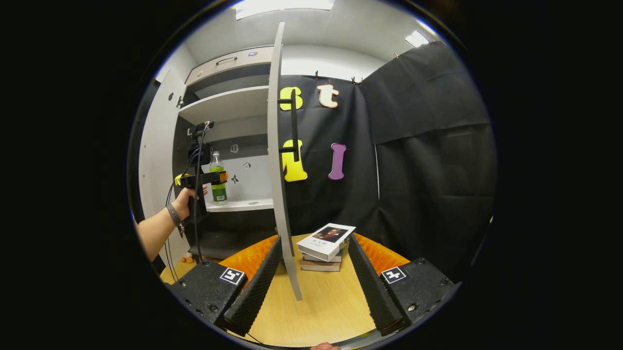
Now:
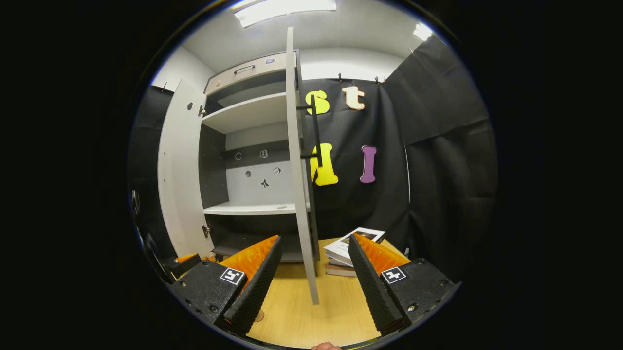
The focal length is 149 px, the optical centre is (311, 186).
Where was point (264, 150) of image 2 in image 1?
[234, 145]
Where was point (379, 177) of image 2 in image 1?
[348, 174]
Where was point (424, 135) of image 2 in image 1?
[396, 135]
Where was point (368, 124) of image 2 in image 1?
[339, 122]
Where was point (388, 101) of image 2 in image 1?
[362, 101]
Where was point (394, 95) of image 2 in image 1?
[369, 95]
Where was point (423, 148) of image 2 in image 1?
[394, 148]
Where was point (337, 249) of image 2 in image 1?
[310, 245]
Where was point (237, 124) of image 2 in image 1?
[211, 117]
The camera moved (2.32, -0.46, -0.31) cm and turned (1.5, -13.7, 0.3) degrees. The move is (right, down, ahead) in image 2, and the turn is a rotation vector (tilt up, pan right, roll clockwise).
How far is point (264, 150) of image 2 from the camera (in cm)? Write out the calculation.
In image 1: (234, 145)
Lens distortion: too large to triangulate
Estimated depth: about 71.3 cm
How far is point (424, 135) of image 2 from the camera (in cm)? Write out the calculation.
In image 1: (396, 135)
Lens distortion: too large to triangulate
Estimated depth: about 68.6 cm
